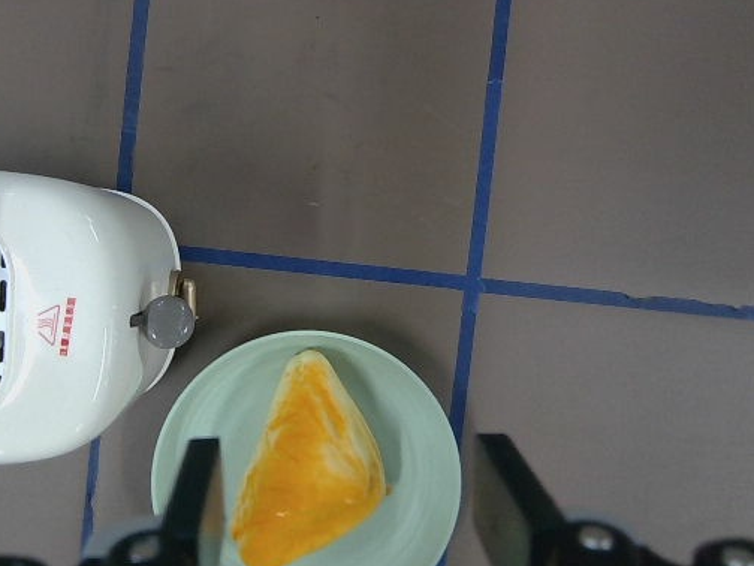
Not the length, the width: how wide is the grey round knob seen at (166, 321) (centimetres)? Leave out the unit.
2.3

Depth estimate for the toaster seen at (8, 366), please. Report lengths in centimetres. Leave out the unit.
29.6

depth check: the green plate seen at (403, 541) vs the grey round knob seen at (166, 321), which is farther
green plate

